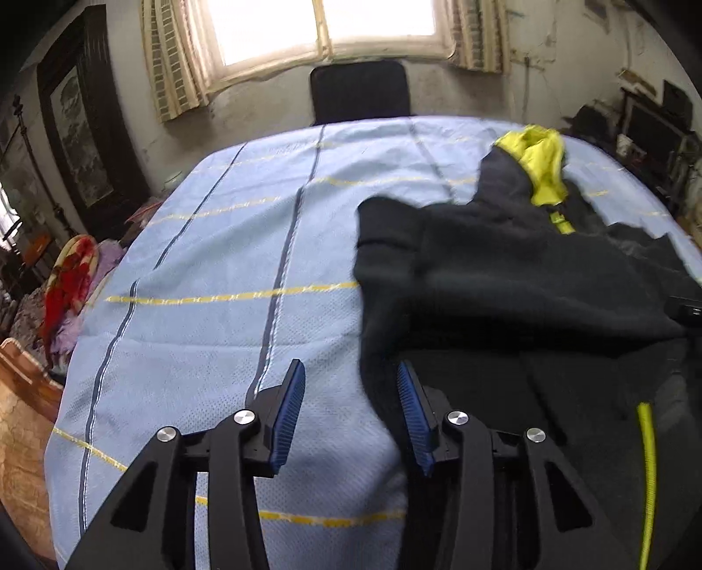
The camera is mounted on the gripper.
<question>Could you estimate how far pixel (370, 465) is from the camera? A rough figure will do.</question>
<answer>Approximately 11 cm</answer>
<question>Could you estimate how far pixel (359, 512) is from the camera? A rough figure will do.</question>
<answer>Approximately 10 cm</answer>
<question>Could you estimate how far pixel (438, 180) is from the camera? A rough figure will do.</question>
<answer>Approximately 28 cm</answer>
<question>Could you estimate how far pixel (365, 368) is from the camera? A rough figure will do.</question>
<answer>Approximately 14 cm</answer>
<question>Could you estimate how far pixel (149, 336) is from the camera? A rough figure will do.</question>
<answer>Approximately 18 cm</answer>
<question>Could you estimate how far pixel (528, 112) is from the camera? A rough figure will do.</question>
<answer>Approximately 90 cm</answer>
